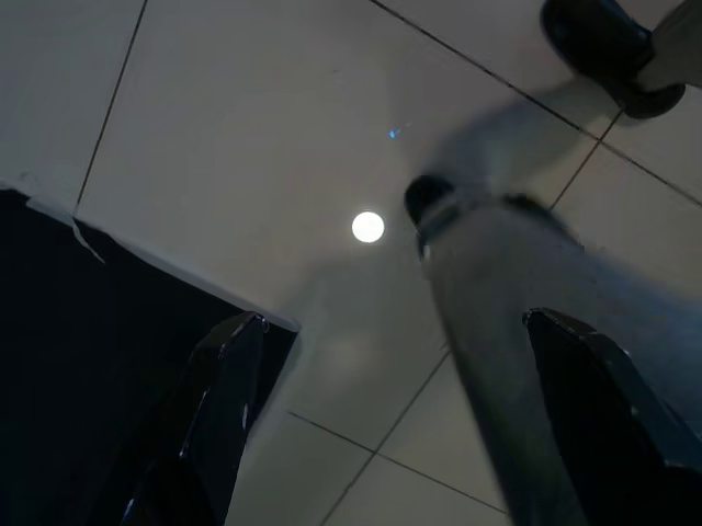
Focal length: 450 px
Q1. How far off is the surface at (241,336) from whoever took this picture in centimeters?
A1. Estimated at 9.5 cm.

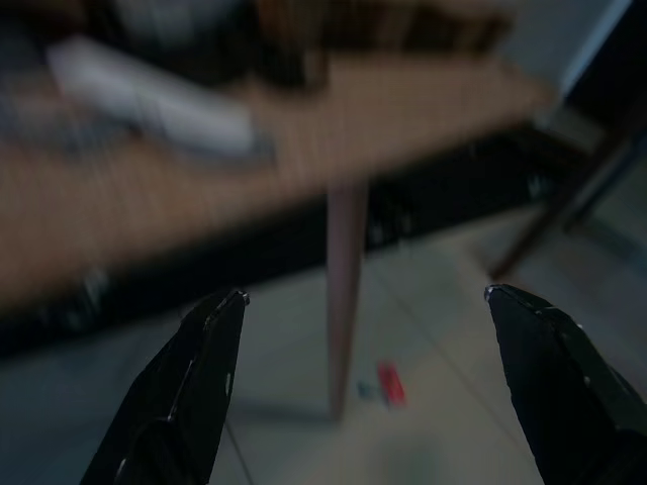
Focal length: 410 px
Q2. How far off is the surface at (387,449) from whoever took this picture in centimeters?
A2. Estimated at 85.5 cm.

